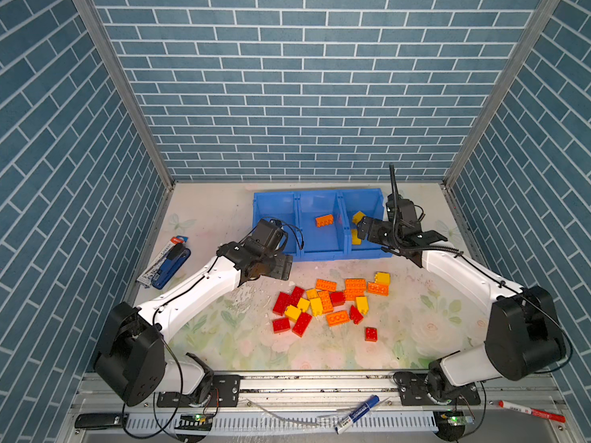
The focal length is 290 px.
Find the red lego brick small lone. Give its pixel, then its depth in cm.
(370, 334), 83.6 cm
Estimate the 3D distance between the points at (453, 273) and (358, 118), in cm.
66.7
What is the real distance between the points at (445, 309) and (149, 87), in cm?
117.1
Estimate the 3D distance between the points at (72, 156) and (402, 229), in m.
0.83
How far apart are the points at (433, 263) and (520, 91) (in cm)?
66.7
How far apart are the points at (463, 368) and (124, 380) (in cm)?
61.0
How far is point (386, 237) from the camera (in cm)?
77.0
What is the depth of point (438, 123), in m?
1.07
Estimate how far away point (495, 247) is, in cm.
100.1
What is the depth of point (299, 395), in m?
0.76
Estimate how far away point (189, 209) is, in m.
1.16
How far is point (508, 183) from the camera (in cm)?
93.6
